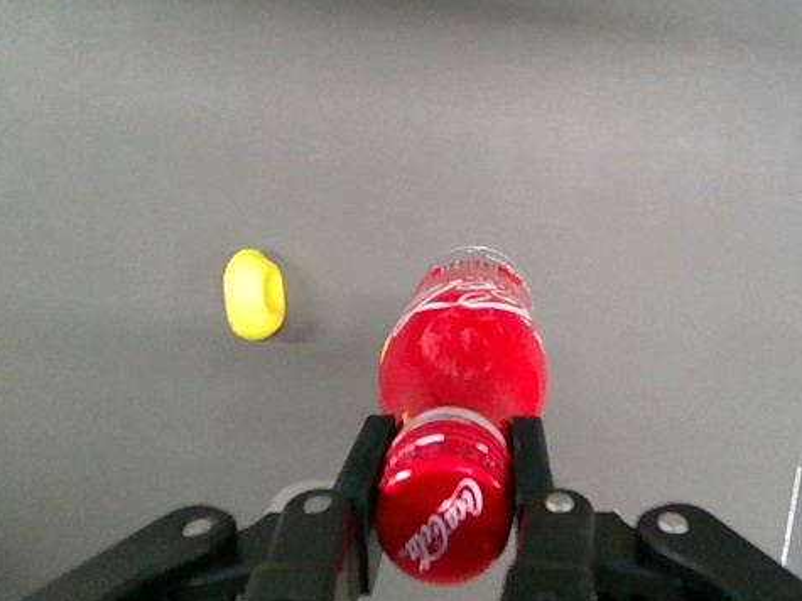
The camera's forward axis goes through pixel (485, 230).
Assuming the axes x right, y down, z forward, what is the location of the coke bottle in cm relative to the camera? (-0.6, 3.0, 16.7)
